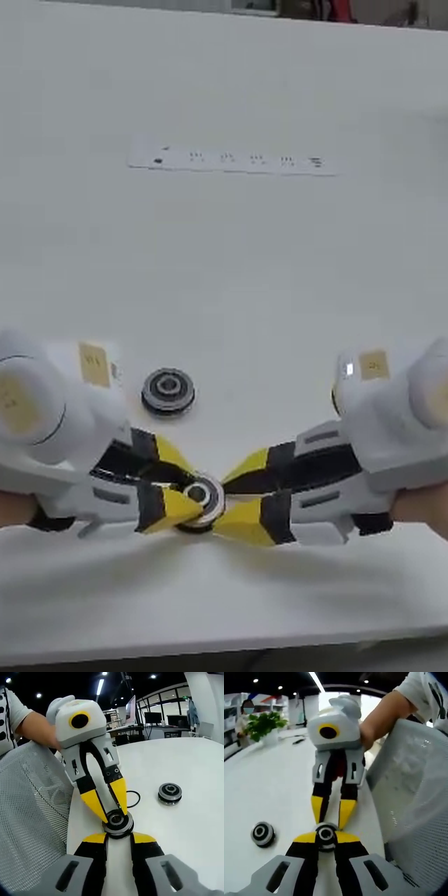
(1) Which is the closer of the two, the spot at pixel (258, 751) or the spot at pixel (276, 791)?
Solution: the spot at pixel (276, 791)
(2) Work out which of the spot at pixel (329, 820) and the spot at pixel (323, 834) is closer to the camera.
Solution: the spot at pixel (323, 834)
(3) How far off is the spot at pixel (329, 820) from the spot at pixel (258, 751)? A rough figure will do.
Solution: 726mm
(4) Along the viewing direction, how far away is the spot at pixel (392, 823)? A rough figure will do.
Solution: 168mm
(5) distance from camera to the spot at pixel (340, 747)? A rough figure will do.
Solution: 151mm
